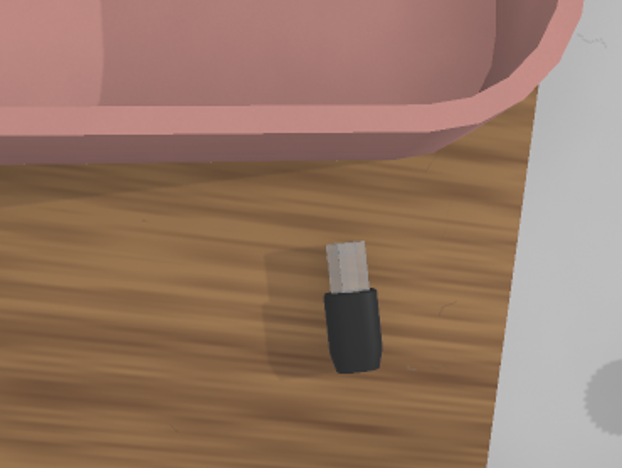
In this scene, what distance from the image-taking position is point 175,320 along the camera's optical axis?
0.225 metres

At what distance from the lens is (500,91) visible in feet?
0.537

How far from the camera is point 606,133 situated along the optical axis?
226 mm

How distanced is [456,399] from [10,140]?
0.147m

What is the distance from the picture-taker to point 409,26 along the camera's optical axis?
22.3 cm

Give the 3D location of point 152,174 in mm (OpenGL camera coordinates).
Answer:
(-48, 18, -225)

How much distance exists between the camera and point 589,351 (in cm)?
22.6

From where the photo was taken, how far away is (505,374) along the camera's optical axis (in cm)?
22.6

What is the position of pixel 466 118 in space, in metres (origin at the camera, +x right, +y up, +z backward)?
(0.036, 0.026, -0.164)

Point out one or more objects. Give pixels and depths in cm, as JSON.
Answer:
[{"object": "plug", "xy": [352, 310], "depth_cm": 21.3}]

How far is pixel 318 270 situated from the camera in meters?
0.226

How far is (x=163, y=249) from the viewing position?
22.5 cm
